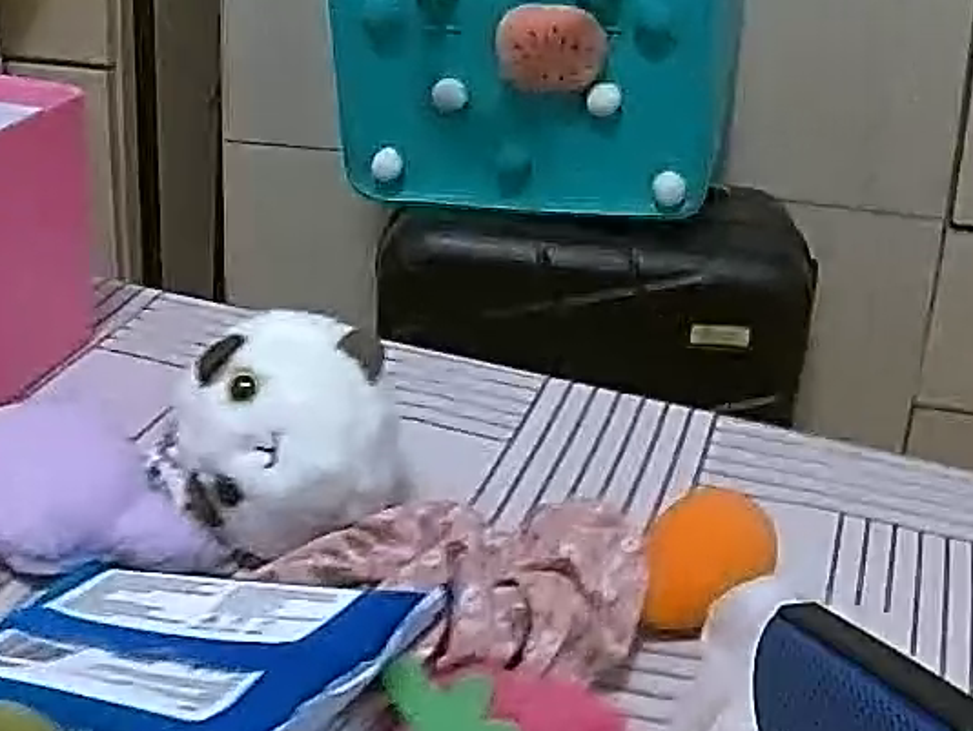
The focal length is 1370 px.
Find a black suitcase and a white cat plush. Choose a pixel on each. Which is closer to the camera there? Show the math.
Black suitcase: at (594, 294), depth: about 103.3 cm
White cat plush: at (294, 422), depth: about 39.6 cm
Depths: 39.6 < 103.3
Closer to the camera: white cat plush
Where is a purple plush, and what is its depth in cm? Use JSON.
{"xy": [2, 485], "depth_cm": 40.7}
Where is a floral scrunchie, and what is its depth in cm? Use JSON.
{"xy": [503, 558], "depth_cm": 37.3}
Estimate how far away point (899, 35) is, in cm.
109.5
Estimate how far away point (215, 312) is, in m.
0.598
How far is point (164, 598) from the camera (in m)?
0.364
